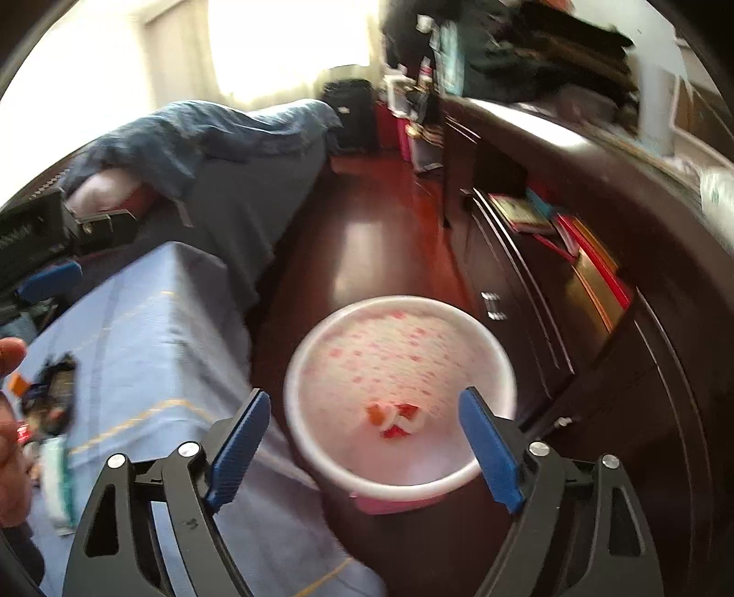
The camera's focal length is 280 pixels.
What is the direct line distance between the white flowered liner at (x=321, y=358) and the point at (x=127, y=297) (mm)? Write "missing" for anything that's not in the picture.
273

Give the pixel coordinates of the dark wooden dresser. Write "missing" for anything that's not in the picture.
(x=596, y=321)

